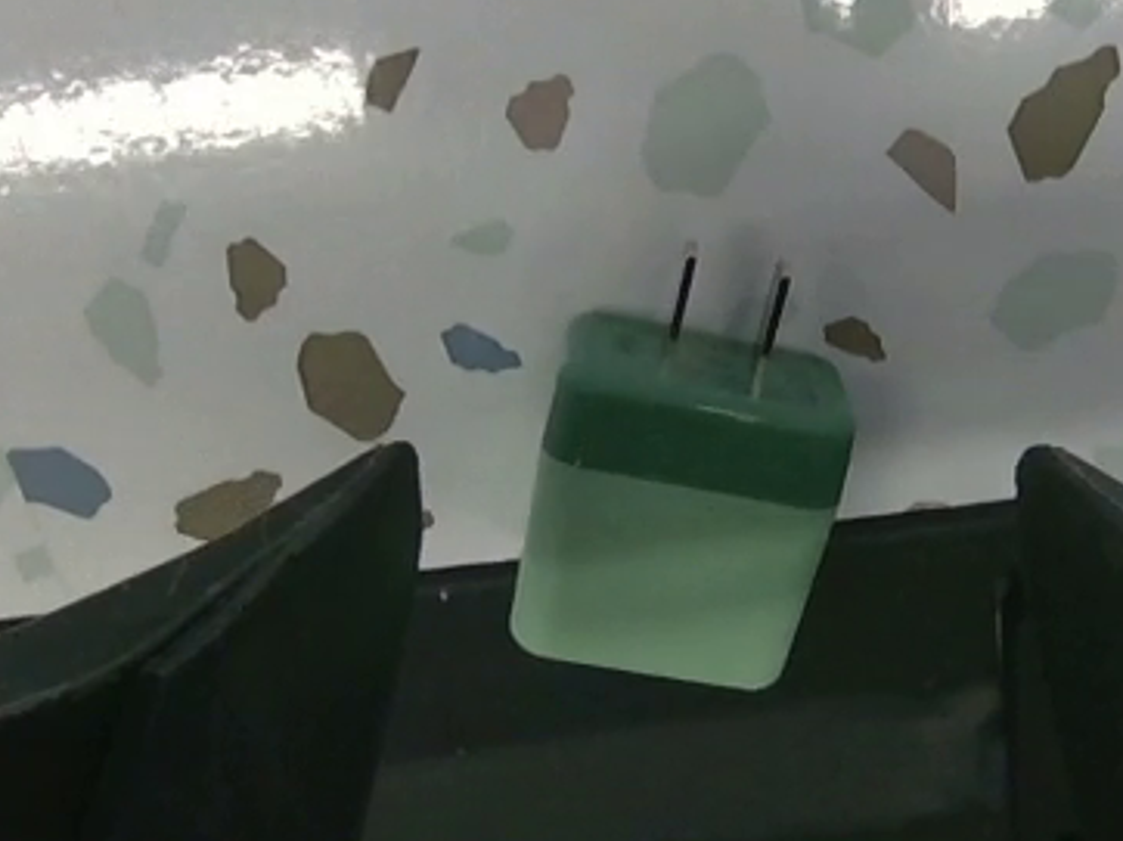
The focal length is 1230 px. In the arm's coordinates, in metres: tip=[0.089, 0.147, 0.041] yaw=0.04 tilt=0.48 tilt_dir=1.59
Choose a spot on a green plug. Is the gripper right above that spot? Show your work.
Green plug: pixel (693, 463)
Where the gripper would land: (717, 424)
Gap right in the image: about -0.003 m
Gap up in the image: about -0.005 m
Image right, in the arm's axes = (cos(yaw), sin(yaw)) = (cos(0.04), sin(0.04)) = (0.999, 0.040)
Image up, in the arm's axes = (-sin(yaw), cos(yaw)) = (-0.040, 0.999)
Move = gap right * image right + gap up * image up = -0.003 * (0.999, 0.040) + (-0.005) * (-0.040, 0.999) = (-0.003, -0.005) m
Goal = tip + move = (0.089, 0.147) + (-0.003, -0.005) = (0.086, 0.142) m
Length of the move = sqrt((-0.003)^2 + (-0.005)^2) = 0.006 m
Lined up (within 0.02 m)? 0.006 < 0.02, so yes
